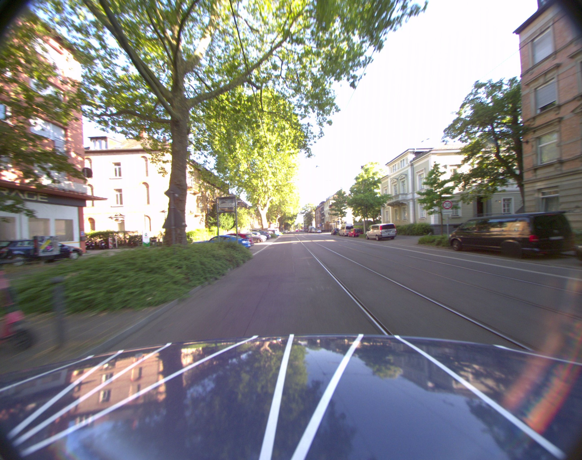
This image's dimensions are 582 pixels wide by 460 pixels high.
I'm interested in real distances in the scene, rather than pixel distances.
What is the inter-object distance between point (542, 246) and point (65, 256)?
2489cm

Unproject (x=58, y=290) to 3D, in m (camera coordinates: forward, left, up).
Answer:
(4.35, 4.97, -1.25)

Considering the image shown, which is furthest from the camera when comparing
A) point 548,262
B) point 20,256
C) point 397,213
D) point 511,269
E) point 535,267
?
point 397,213

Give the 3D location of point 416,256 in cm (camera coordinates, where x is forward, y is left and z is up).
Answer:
(1087, -660, -130)

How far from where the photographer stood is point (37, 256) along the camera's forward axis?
33.7 feet

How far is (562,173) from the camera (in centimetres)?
1245

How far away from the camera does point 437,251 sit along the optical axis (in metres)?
13.5

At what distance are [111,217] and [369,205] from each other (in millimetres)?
35449

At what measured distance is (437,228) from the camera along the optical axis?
23691mm

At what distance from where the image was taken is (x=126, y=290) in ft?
14.2

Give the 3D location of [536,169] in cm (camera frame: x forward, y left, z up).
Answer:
(1370, -1638, 417)

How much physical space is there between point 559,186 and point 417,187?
14.3 meters

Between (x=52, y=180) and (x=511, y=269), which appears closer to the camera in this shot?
(x=511, y=269)

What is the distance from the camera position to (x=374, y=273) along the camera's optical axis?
749 centimetres

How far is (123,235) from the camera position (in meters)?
24.5

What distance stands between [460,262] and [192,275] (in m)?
10.9

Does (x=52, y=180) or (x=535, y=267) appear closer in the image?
(x=535, y=267)

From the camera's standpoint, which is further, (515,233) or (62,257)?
(62,257)

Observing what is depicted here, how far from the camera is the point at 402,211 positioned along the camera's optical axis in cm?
3005

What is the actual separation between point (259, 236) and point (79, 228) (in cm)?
1776

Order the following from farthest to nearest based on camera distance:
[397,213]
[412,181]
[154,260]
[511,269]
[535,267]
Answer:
1. [397,213]
2. [412,181]
3. [535,267]
4. [511,269]
5. [154,260]

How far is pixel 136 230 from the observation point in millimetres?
27475

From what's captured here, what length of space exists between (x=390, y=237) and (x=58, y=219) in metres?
28.7
